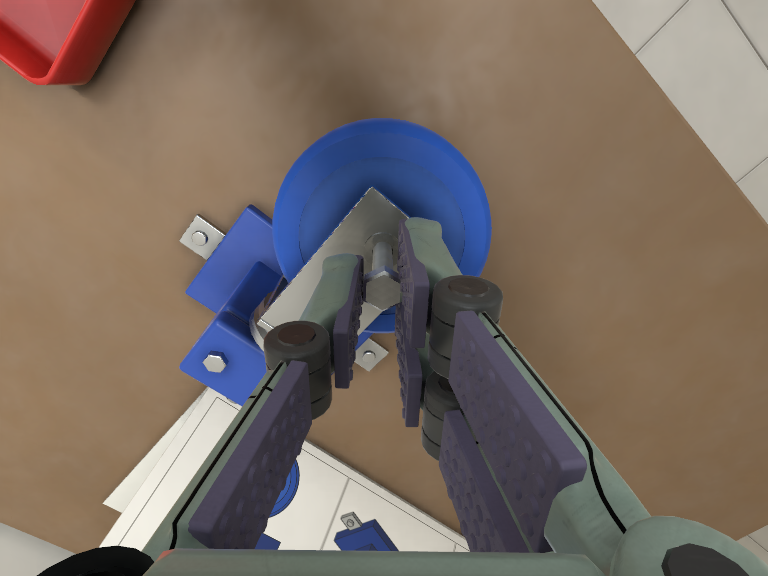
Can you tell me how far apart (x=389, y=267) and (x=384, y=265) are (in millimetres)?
10

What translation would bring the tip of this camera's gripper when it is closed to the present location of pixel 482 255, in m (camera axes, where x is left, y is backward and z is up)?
(-0.046, -0.057, 0.019)

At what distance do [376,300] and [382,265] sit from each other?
0.62 inches

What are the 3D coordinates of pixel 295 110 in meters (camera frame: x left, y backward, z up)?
(0.052, -0.244, 0.104)

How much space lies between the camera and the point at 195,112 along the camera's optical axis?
24.4 centimetres

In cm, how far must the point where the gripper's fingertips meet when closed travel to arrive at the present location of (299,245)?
7.0

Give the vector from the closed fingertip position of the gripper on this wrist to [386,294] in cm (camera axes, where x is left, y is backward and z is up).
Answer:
(-0.2, -0.7, 0.2)

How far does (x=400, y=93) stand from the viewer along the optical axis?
240mm

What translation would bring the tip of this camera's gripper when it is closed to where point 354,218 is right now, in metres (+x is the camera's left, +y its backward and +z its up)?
(0.011, -0.039, 0.033)

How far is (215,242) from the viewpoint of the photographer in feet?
0.904

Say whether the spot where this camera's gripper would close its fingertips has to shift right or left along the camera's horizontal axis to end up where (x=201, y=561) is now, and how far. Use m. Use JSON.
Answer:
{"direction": "left", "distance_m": 0.016}

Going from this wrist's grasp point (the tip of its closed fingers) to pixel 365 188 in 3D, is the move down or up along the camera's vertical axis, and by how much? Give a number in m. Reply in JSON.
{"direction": "up", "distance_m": 0.046}

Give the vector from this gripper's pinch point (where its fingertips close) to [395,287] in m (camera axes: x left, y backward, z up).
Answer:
(-0.005, -0.006, 0.005)

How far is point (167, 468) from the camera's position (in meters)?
0.288

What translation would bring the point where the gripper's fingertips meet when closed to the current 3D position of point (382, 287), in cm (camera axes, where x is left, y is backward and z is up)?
(-0.1, -0.6, 0.5)

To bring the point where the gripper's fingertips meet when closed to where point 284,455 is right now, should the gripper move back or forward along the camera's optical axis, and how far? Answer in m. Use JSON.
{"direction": "back", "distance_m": 0.050}

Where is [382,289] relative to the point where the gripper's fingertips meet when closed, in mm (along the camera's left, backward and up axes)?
(-1, -6, 4)

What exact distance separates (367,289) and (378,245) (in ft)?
0.120

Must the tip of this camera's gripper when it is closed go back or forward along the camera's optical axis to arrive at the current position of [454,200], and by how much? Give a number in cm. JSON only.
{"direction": "forward", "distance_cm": 4.7}

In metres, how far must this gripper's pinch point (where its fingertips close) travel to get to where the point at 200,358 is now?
0.127
